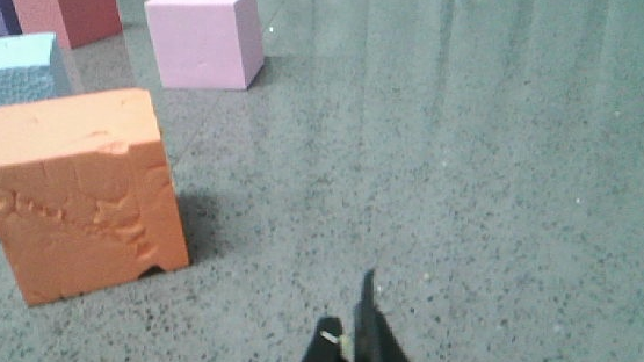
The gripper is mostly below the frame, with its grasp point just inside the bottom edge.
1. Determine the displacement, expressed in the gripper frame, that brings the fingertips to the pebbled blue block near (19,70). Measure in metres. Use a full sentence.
My fingers reach the pebbled blue block near (19,70) once I move 0.17 m to the left, 0.03 m up and 0.20 m forward.
